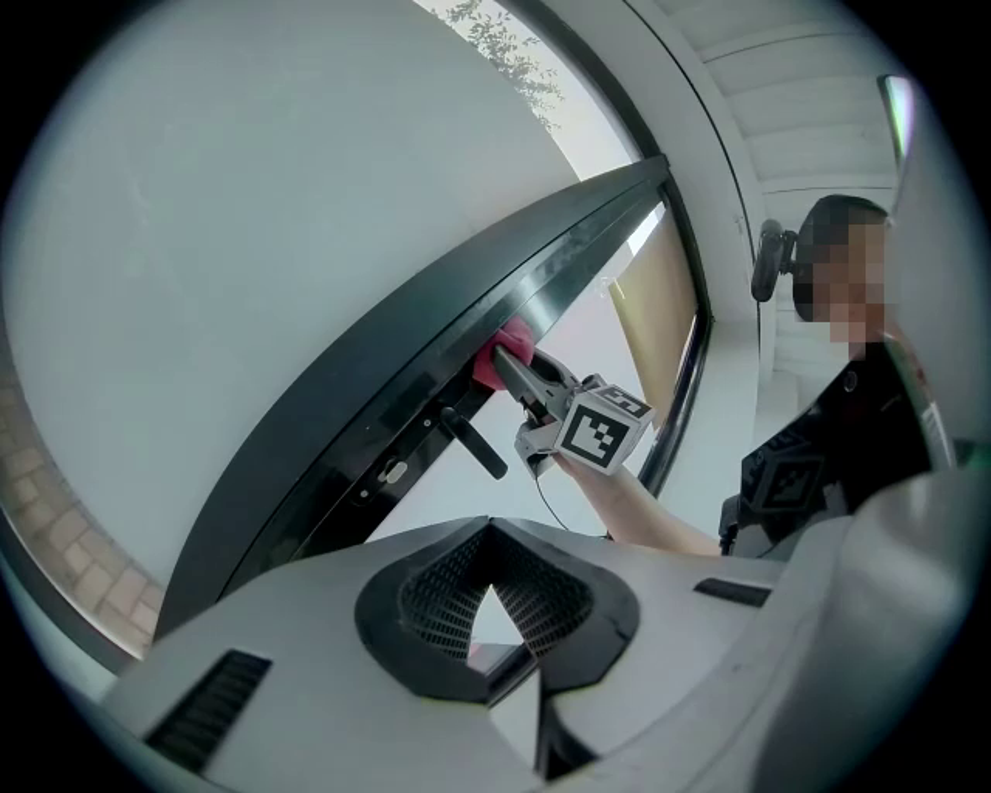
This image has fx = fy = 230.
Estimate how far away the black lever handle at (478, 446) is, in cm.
29.1
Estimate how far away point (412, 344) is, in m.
0.23
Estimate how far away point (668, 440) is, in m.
0.79
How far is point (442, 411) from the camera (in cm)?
28.0
